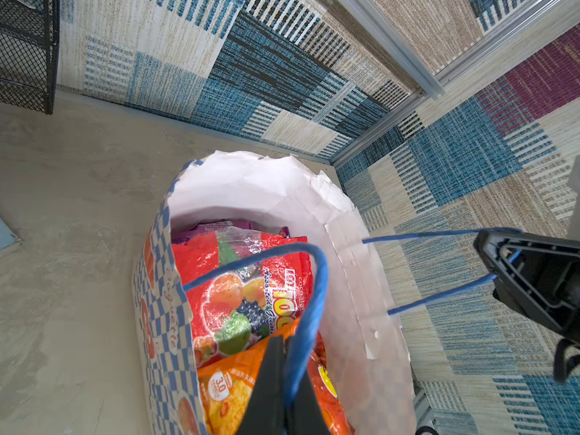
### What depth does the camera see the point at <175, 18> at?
Roughly 38.8 centimetres from the viewpoint.

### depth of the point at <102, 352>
Approximately 31.4 centimetres.

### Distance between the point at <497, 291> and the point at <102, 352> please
I get 45.2 centimetres.

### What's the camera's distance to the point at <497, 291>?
It's about 22.5 centimetres away.

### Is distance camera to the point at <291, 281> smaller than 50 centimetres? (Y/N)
Y

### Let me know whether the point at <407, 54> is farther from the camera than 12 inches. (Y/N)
Y

